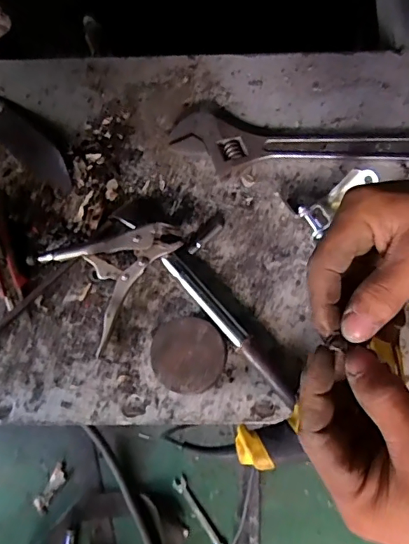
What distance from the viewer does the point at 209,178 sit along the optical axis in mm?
631

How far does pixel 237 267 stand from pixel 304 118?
0.23m

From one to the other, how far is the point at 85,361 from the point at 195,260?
17.1cm

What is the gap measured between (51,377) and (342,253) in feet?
1.45

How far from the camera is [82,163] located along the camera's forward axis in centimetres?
66.8

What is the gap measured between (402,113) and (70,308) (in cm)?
49.4

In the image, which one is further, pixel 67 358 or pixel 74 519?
pixel 74 519

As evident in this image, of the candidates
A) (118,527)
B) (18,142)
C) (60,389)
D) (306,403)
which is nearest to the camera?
(306,403)

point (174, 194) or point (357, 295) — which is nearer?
point (357, 295)

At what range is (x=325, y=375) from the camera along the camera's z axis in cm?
25.9

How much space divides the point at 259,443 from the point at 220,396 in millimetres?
91

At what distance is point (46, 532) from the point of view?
107.0cm

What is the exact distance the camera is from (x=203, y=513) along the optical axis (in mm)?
1032

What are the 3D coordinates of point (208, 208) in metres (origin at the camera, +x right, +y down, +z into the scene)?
(0.009, -0.084, 0.619)

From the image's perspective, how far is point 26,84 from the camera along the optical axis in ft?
2.37

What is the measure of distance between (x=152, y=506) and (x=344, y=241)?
3.065 feet

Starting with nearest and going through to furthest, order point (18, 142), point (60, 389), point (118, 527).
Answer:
point (60, 389) < point (18, 142) < point (118, 527)

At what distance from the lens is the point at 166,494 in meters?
1.05

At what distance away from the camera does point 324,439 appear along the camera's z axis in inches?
9.77

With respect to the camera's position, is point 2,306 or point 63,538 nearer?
point 2,306

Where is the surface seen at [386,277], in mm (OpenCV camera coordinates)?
(99, 2, 249)

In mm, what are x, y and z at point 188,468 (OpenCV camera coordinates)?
(-23, 402, 1055)

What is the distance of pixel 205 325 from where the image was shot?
0.56 metres
